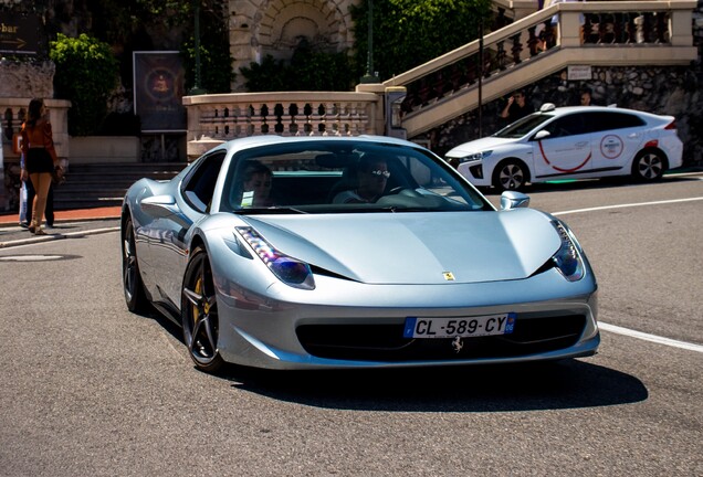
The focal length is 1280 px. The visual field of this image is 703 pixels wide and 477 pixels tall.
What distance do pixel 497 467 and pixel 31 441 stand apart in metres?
1.96

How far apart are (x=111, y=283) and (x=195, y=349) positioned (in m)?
4.43

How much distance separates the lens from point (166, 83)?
3180 centimetres

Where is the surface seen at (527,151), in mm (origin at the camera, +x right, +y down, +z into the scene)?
(3084, -1518, 22344)

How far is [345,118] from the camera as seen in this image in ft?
83.8

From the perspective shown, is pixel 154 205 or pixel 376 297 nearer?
pixel 376 297

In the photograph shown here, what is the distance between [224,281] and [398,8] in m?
25.8

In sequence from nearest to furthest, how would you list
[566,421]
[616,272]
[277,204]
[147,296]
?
1. [566,421]
2. [277,204]
3. [147,296]
4. [616,272]

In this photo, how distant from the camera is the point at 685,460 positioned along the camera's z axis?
4.91 meters

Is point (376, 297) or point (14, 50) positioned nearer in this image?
point (376, 297)

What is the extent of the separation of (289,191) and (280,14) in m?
26.8

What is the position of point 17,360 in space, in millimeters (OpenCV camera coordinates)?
(-1899, 694, 7254)

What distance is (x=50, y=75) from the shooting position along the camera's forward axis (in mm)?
26984

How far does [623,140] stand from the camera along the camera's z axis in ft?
75.0

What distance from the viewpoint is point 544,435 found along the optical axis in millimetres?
5312

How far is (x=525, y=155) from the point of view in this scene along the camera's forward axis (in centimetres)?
2231

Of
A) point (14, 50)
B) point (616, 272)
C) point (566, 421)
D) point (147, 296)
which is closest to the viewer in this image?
point (566, 421)

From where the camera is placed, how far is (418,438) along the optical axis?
5.26 metres

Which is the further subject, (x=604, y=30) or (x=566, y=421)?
(x=604, y=30)

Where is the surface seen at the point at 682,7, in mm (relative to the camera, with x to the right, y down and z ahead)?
(7249, -5071, 27969)

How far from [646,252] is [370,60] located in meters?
14.6

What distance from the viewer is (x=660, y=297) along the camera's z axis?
999 cm

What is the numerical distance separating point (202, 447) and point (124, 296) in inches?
198
